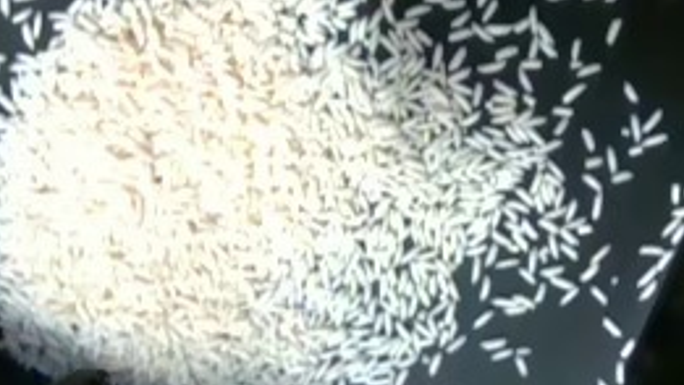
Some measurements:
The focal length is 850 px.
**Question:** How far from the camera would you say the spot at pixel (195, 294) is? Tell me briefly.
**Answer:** The depth of the spot at pixel (195, 294) is 230mm.

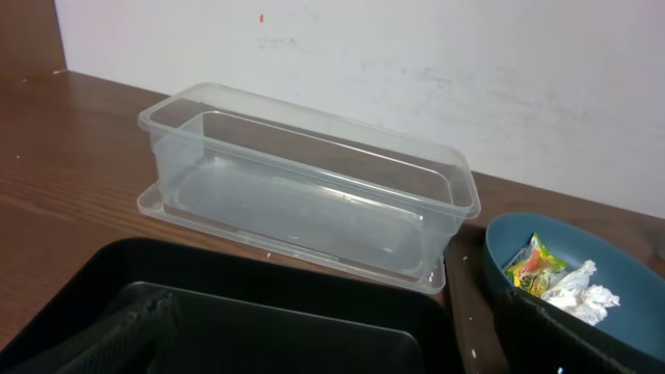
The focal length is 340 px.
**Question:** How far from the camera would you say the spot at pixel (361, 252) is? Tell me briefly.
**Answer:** The depth of the spot at pixel (361, 252) is 338mm.

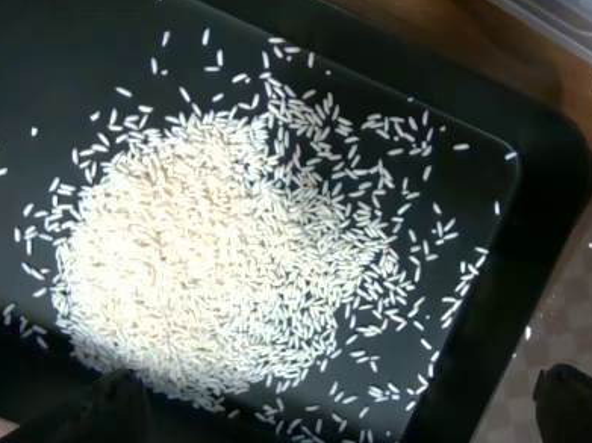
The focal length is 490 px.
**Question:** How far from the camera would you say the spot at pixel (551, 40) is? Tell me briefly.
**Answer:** The depth of the spot at pixel (551, 40) is 212mm.

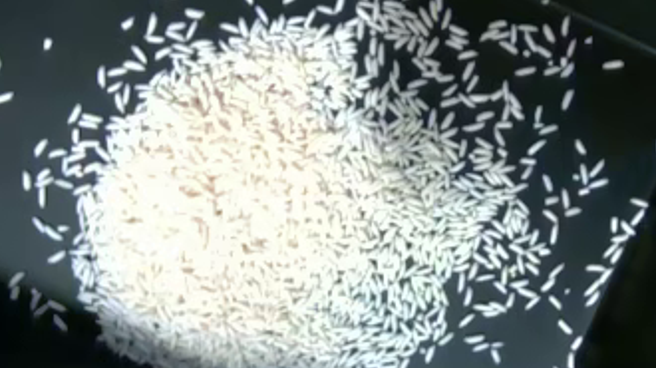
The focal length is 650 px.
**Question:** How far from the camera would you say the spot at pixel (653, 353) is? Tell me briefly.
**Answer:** The depth of the spot at pixel (653, 353) is 190mm.

